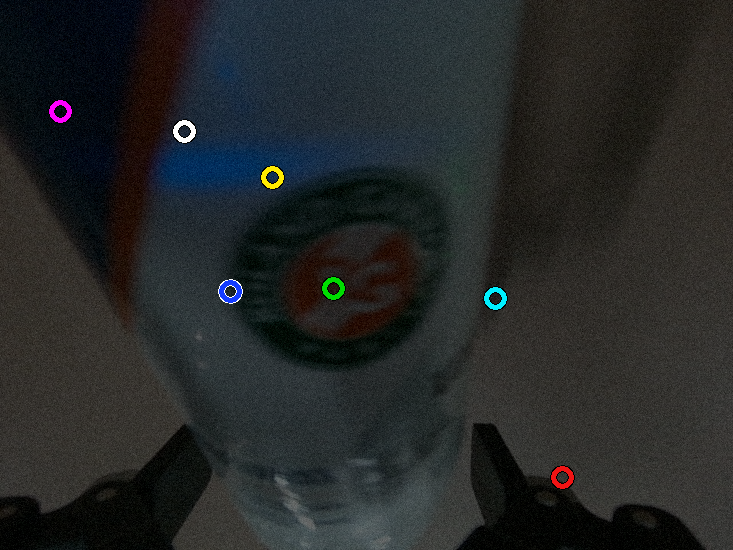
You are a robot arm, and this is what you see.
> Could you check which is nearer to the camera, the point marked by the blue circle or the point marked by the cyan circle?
point marked by the blue circle
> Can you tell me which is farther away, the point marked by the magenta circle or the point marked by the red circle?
point marked by the red circle
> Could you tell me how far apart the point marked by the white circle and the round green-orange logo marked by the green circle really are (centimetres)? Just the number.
4.8
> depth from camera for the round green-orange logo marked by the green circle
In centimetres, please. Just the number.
11.0
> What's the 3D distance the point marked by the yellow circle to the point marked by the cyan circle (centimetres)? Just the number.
9.2
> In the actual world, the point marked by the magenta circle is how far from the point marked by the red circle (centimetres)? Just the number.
28.1
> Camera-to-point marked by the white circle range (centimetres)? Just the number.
9.6
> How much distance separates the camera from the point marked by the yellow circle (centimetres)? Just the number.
9.6
